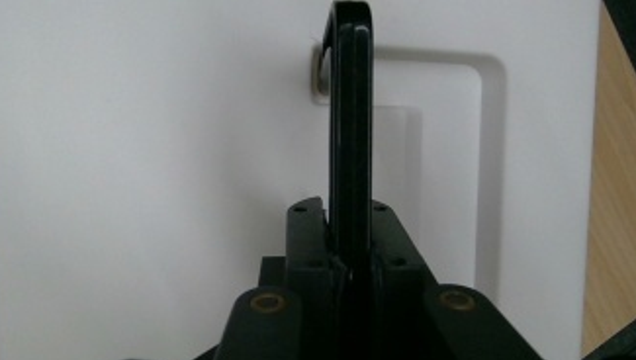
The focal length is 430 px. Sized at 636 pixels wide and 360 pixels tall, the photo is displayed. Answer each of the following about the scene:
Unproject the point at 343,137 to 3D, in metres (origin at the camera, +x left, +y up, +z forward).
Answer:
(-0.005, 0.008, 0.078)

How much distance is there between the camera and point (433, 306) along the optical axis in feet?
0.229

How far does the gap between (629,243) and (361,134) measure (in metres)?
0.404

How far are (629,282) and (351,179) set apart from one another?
408 mm

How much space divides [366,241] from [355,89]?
28mm

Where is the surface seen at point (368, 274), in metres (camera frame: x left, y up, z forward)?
(-0.010, -0.018, 0.081)

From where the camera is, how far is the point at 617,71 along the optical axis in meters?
0.386

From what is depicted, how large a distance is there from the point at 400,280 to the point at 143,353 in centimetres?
11.1

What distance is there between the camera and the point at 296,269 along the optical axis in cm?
7.5

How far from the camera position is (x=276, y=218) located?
15.4 cm

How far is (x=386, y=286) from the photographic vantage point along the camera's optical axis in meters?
0.074

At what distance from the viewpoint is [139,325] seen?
0.465 feet

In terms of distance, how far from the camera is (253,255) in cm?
15.2

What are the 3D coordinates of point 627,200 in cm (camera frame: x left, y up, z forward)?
(-27.0, -1.8, 38.1)

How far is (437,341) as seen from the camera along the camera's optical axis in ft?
0.209

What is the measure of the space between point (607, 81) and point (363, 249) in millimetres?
401

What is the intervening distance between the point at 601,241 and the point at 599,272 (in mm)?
27

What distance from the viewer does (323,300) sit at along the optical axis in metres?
0.075
